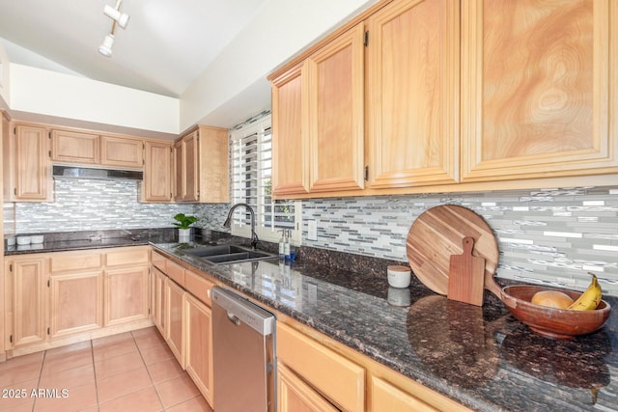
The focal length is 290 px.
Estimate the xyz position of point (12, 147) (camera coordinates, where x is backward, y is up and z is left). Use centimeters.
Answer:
(-273, 55, 277)

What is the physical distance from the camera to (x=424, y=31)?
1.04 meters

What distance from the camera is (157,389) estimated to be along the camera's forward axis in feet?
6.89

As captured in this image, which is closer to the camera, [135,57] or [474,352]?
[474,352]

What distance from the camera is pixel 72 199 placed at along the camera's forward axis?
3.26 meters

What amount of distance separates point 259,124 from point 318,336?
203 cm

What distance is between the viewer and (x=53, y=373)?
7.57ft

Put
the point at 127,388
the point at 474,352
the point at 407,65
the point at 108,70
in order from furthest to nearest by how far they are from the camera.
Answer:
the point at 108,70, the point at 127,388, the point at 407,65, the point at 474,352

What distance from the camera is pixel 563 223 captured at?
973mm

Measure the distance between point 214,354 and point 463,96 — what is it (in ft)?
5.50

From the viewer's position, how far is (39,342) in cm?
265

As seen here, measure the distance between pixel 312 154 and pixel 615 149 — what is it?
1.10 metres

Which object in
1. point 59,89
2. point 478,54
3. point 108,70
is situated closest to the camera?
point 478,54

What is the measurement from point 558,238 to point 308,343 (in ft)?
2.99

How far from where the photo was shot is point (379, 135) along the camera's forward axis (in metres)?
1.19

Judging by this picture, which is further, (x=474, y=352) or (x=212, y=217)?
(x=212, y=217)

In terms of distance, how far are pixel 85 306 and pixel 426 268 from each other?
3170 millimetres

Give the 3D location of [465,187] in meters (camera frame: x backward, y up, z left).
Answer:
(-0.95, 0.06, -0.51)

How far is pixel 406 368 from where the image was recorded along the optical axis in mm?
695

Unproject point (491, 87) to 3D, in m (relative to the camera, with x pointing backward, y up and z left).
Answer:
(-0.87, 0.35, -0.54)

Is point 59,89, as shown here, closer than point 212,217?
Yes

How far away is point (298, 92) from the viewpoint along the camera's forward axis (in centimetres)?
161

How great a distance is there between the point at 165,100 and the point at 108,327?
7.95 ft
